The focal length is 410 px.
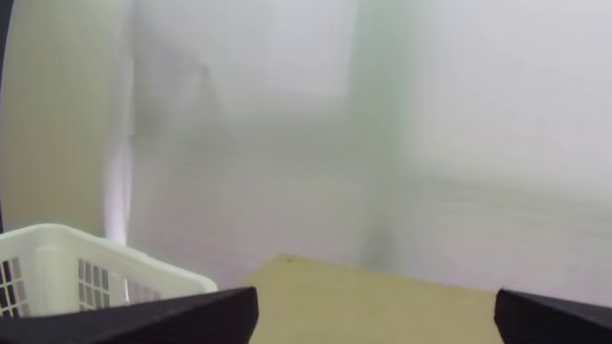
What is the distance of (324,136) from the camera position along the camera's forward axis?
64.6cm

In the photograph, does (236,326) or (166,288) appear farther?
(166,288)

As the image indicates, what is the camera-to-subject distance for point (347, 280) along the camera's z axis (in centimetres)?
52.8

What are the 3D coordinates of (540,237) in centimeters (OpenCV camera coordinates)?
(36.2, 10.0, 54.7)

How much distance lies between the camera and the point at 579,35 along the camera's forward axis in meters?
0.49

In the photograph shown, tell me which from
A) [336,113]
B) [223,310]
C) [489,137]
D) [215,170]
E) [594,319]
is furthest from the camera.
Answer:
[215,170]

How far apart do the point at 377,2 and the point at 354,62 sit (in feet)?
0.34

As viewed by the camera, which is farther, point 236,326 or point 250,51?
point 250,51

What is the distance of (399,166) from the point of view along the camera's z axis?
621 mm

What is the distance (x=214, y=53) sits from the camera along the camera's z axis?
68.2 centimetres

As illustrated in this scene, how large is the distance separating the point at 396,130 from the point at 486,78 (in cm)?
16.4

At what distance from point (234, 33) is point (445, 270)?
0.53 m

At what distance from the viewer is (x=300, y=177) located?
0.67 meters

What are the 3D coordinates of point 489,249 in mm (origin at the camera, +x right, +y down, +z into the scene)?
(285, 121, 580)

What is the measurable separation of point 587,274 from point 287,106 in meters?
0.56

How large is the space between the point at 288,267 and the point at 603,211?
49.5cm

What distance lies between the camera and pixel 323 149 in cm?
65.0

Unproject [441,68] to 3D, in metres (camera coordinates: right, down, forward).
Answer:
(0.201, -0.160, 0.580)

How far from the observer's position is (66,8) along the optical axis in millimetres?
794

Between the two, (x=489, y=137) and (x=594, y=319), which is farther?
(x=489, y=137)

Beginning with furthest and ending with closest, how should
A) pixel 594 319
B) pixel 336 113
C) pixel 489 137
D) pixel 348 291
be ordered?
pixel 336 113
pixel 489 137
pixel 348 291
pixel 594 319

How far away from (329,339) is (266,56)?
0.46 metres

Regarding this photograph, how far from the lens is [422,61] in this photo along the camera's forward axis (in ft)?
1.93
